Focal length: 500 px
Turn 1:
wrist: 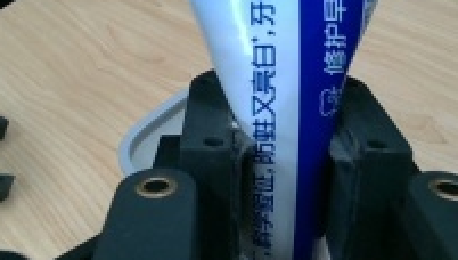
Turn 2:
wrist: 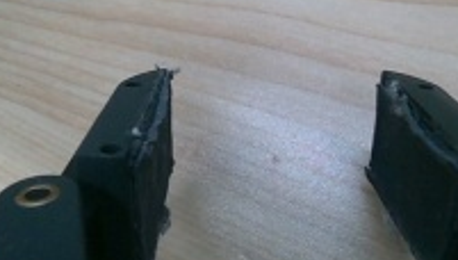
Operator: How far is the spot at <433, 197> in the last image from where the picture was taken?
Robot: roughly 7.6 centimetres
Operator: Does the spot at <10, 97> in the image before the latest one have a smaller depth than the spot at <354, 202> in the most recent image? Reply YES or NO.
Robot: NO
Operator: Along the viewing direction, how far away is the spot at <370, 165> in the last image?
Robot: roughly 11.2 centimetres
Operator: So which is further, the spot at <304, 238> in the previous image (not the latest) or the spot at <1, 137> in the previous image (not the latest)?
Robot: the spot at <1, 137> in the previous image (not the latest)
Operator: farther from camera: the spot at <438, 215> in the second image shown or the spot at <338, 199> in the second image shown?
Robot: the spot at <338, 199> in the second image shown
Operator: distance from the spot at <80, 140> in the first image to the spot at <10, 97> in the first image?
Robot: roughly 10.8 centimetres
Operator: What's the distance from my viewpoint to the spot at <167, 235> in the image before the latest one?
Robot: roughly 6.3 centimetres
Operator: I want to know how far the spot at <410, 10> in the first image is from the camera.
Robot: roughly 45.9 centimetres
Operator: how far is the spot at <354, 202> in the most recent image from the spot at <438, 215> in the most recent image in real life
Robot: roughly 3.4 centimetres
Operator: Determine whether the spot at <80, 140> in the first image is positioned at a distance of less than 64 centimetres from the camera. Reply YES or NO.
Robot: YES
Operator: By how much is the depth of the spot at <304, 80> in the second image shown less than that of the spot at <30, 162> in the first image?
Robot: 29.3 centimetres
